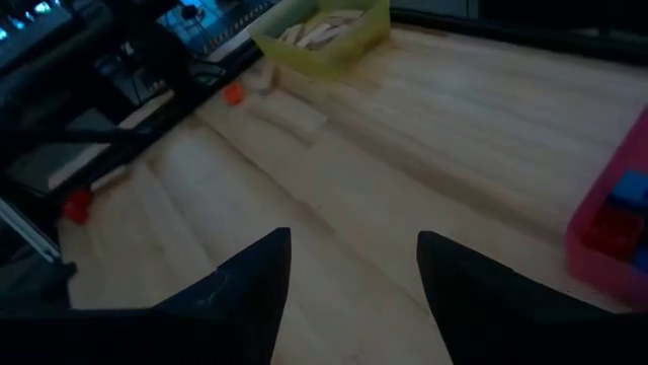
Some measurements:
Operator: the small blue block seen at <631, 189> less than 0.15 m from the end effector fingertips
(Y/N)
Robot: N
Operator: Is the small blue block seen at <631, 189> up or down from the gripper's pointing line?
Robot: down
